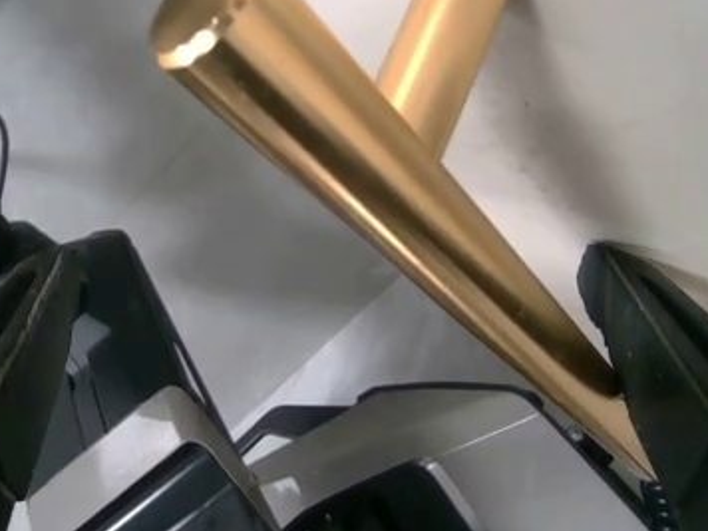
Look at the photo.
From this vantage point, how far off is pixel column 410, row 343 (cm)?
~86.6cm
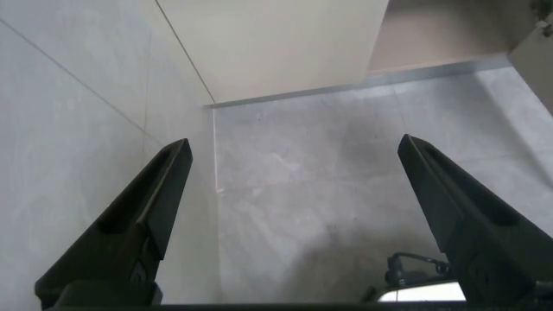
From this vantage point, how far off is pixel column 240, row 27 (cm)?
~50.9cm
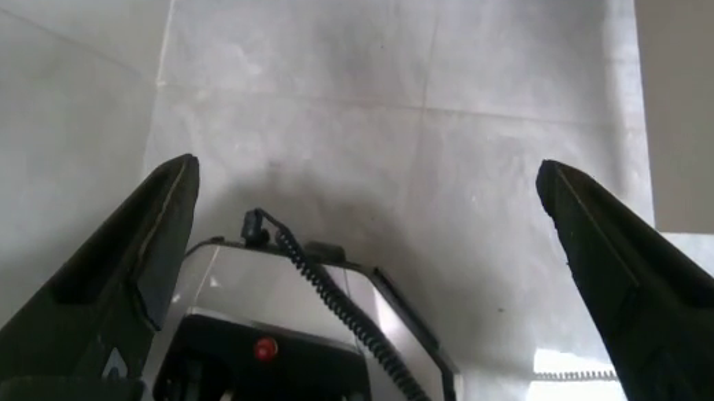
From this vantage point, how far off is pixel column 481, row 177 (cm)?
~74.4cm
